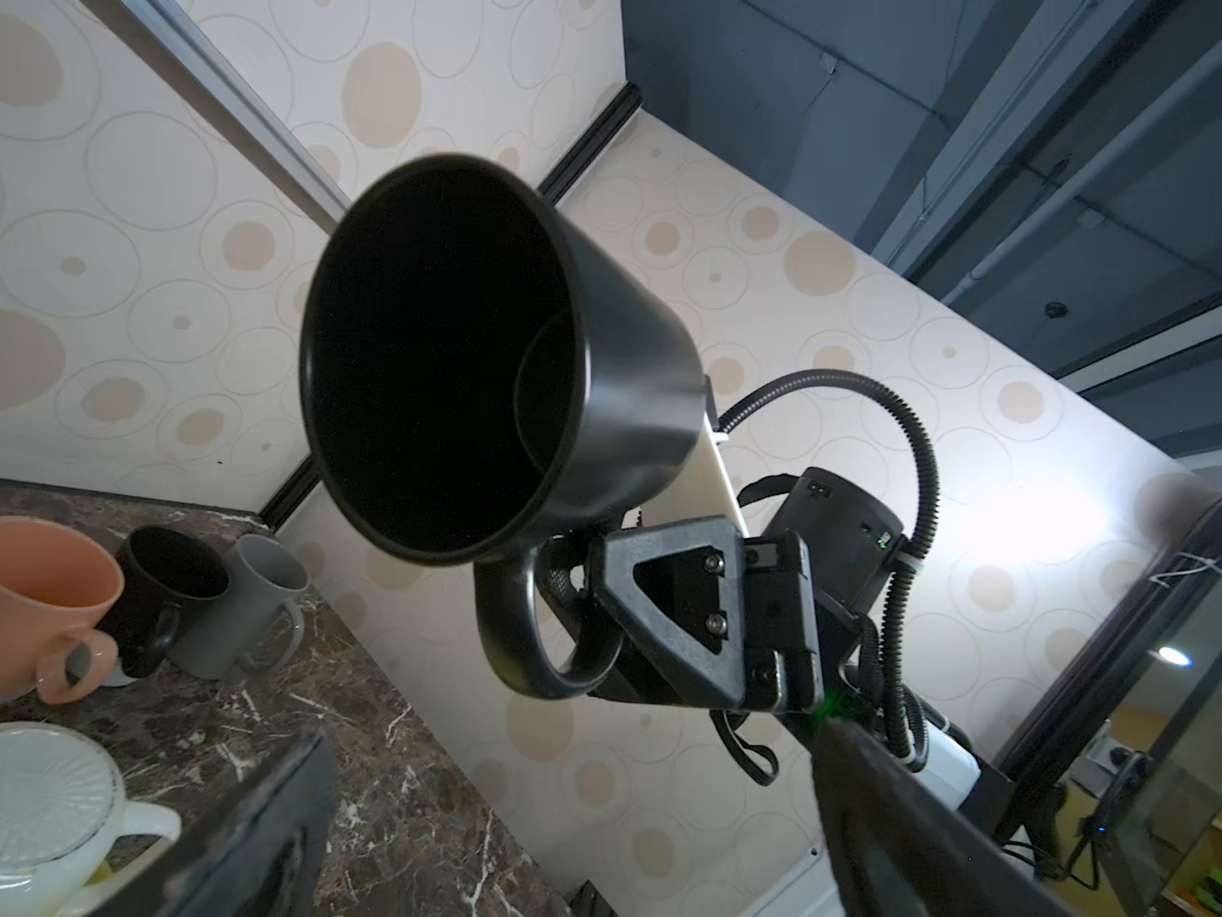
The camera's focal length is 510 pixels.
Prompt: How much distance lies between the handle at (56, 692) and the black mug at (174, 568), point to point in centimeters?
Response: 13.4

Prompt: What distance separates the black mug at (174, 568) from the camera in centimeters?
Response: 46.6

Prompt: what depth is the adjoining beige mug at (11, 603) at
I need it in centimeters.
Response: 32.3

